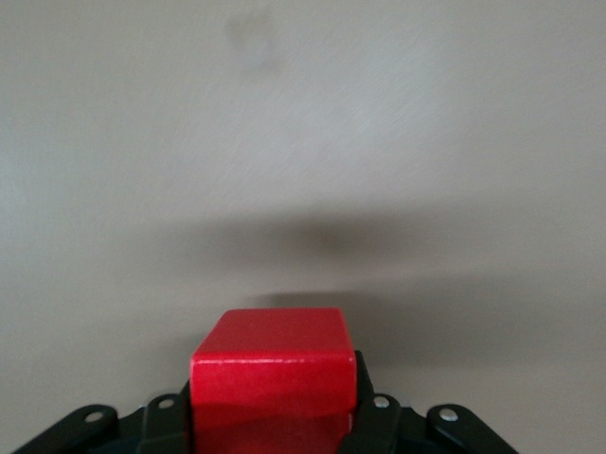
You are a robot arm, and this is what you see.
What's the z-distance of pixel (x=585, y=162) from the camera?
18.1 centimetres.
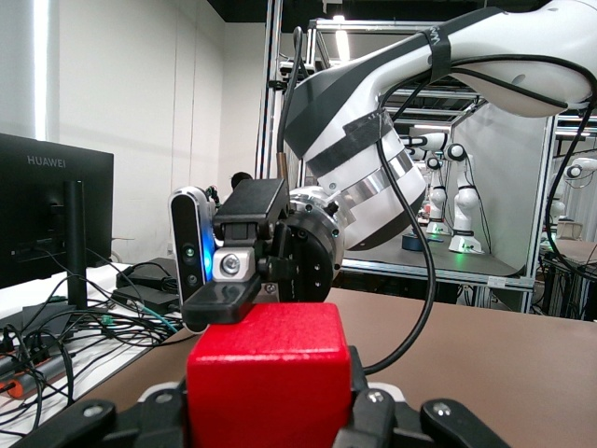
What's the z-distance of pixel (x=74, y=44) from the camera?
259.2 centimetres.
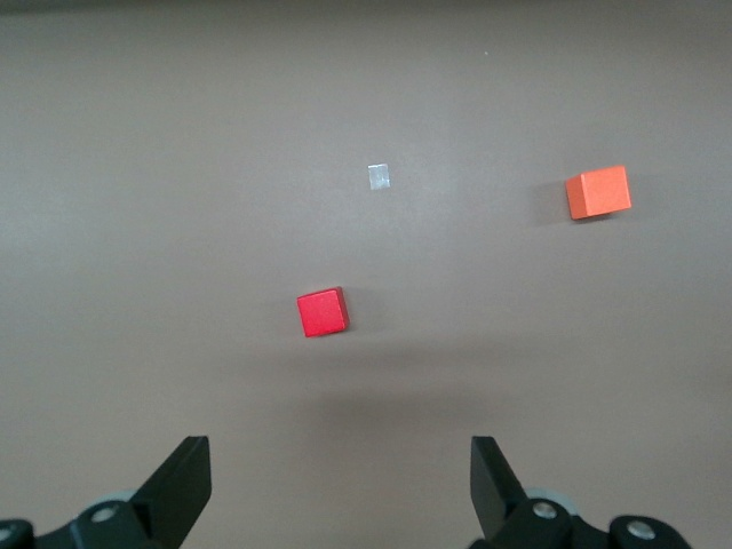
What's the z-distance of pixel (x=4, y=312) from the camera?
58.6 centimetres.
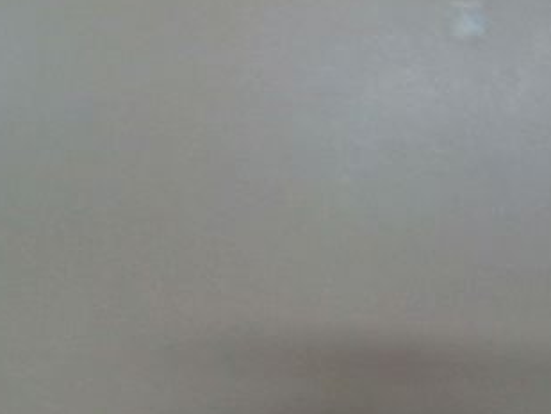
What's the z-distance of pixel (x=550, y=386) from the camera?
52.6 centimetres.
